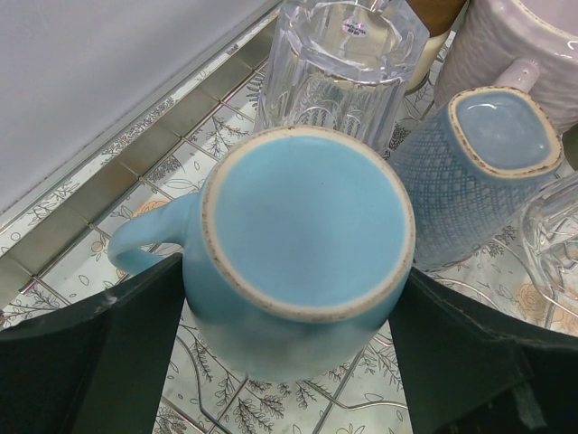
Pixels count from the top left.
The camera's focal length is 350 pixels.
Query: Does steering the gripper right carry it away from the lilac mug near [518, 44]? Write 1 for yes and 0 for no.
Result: 0
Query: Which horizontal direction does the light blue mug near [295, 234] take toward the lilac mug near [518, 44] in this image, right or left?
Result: Right.
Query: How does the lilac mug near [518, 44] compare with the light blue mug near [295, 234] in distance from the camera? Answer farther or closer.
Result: Farther.
